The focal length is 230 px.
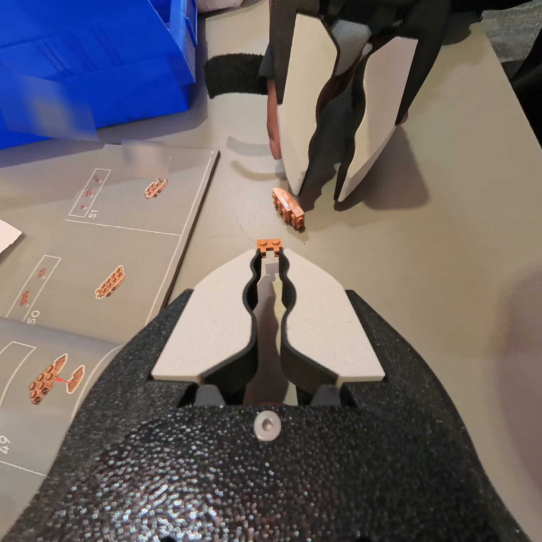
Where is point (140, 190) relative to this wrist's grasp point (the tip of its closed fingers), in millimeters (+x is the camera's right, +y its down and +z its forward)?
(-119, -62, 65)

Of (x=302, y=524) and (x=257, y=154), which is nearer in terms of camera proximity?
(x=302, y=524)

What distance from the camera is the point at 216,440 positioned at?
47 millimetres

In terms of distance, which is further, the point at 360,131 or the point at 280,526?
the point at 360,131

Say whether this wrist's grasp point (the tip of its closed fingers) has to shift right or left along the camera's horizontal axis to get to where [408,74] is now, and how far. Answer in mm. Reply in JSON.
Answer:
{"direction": "right", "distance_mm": 81}

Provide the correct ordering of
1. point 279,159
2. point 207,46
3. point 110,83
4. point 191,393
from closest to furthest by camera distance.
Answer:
point 191,393
point 279,159
point 110,83
point 207,46

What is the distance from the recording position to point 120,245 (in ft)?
0.618

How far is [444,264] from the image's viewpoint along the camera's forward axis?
0.154 metres

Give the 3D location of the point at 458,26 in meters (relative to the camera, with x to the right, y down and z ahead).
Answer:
(0.198, -0.259, 0.241)

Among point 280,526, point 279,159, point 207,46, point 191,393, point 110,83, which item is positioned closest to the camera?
point 280,526

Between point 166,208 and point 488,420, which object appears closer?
point 488,420

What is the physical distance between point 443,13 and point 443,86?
117 mm

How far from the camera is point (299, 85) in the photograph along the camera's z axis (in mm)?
134

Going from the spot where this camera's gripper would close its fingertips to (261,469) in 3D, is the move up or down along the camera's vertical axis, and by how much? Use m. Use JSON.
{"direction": "down", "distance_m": 0.048}

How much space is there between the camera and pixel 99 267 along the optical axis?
0.182 m

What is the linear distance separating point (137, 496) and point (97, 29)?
0.281m

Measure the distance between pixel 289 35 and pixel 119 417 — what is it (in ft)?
0.604

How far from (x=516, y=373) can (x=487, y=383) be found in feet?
0.056

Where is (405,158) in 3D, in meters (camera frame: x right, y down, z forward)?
(0.112, -0.094, 0.189)

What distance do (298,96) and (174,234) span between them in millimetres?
131

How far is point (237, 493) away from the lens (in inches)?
1.58

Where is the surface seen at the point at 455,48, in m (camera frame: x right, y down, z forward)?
(0.185, -0.223, 0.228)

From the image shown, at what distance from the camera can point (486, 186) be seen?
0.171 metres

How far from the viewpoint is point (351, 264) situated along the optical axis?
0.532ft

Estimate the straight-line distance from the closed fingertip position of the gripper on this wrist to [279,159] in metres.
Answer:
0.095

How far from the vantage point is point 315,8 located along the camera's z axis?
0.121m

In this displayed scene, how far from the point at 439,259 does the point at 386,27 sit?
0.460ft
